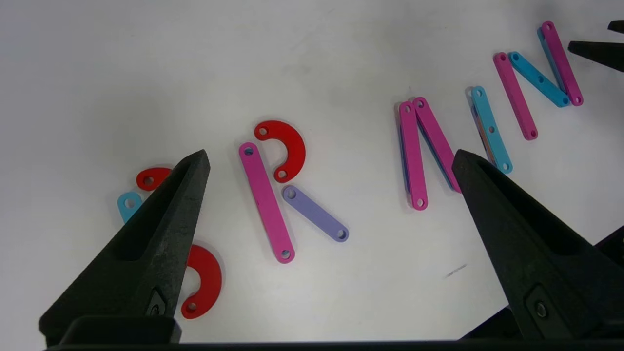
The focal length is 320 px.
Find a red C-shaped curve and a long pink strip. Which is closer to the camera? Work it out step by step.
Red C-shaped curve: pixel (200, 301), depth: about 30.3 cm
Long pink strip: pixel (406, 108), depth: about 37.8 cm
Depths: 30.3 < 37.8
Closer to the camera: red C-shaped curve
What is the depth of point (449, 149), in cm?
38.5
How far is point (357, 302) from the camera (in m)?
0.35
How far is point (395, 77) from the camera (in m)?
0.39
